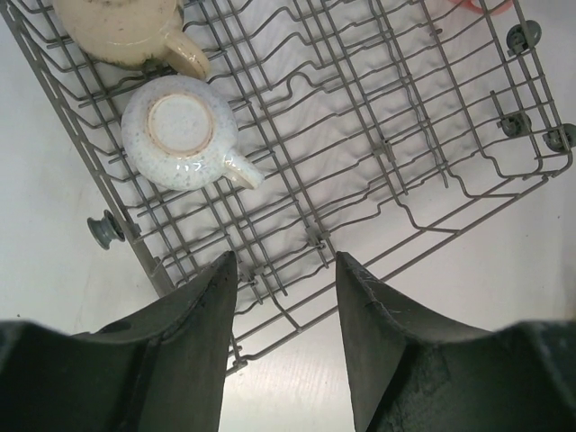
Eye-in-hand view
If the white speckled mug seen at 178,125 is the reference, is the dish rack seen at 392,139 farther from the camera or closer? farther
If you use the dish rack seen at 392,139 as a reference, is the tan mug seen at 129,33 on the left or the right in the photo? left
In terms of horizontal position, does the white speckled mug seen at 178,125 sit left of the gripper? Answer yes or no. Yes.
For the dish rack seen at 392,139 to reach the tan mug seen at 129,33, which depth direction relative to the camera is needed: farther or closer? closer
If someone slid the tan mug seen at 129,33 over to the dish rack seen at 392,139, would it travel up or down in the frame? down
